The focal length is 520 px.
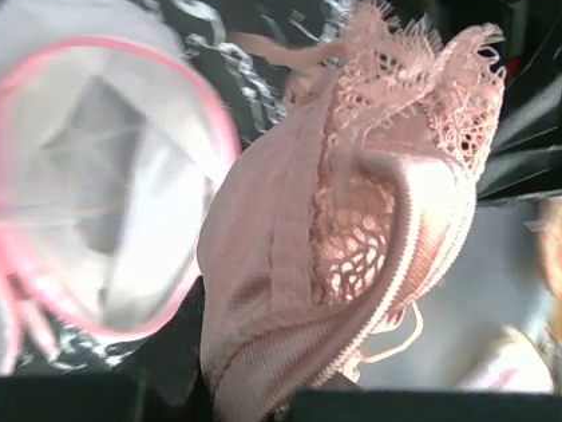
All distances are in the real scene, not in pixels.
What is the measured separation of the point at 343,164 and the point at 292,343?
3.4 cm

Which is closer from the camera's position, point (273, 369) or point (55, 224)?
point (273, 369)

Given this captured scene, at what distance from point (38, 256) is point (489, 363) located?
2.036 ft

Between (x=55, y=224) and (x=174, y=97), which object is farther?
(x=174, y=97)

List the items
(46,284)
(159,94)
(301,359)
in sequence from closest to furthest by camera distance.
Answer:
(301,359), (46,284), (159,94)

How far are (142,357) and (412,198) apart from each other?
5.4 cm

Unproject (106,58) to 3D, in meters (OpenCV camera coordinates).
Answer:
(-0.098, -0.085, 0.286)

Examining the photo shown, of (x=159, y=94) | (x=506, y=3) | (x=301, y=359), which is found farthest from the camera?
(x=159, y=94)

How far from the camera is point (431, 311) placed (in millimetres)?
647

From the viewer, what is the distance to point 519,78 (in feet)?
0.64

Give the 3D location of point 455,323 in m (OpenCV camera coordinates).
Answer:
(0.227, 0.147, 0.695)

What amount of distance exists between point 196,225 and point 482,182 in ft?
0.60

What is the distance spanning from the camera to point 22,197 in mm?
248

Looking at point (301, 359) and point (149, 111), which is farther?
point (149, 111)

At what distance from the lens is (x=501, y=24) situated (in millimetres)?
241

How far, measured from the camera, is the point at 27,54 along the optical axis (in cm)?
26.4

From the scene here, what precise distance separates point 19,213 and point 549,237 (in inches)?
30.57

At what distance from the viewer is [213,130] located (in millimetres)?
318

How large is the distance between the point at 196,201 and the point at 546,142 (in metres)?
0.20

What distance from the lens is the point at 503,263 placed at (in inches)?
31.18

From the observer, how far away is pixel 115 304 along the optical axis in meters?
0.31

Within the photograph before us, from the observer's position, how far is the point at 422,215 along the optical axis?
0.308 ft

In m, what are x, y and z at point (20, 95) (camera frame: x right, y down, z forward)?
(-0.135, -0.060, 0.260)
